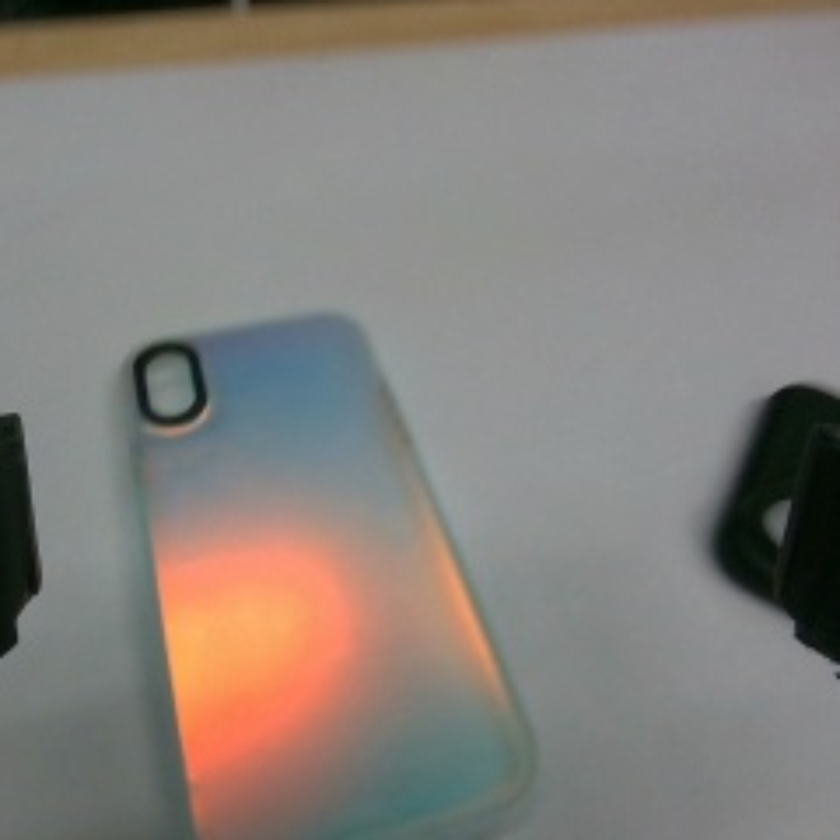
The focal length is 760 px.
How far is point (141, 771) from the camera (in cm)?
16.2
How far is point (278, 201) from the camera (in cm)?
29.1
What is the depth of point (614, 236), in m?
0.287
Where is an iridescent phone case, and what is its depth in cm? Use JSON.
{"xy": [348, 712], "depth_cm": 17.2}
